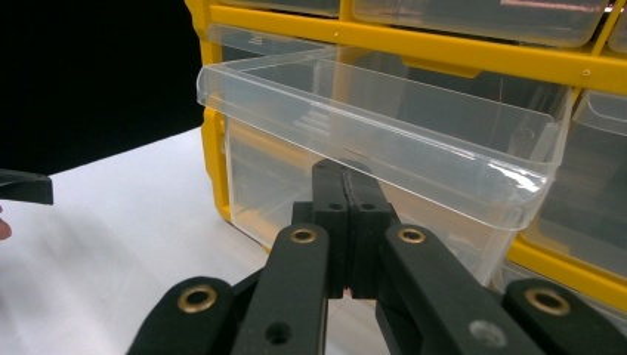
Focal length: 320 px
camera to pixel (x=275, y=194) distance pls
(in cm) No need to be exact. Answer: 18
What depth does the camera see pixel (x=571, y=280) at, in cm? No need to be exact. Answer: 16
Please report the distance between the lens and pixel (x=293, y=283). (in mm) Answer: 60
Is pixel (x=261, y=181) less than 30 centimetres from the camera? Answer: Yes
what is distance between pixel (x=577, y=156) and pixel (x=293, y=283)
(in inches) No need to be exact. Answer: 6
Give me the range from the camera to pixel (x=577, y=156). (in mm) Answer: 145
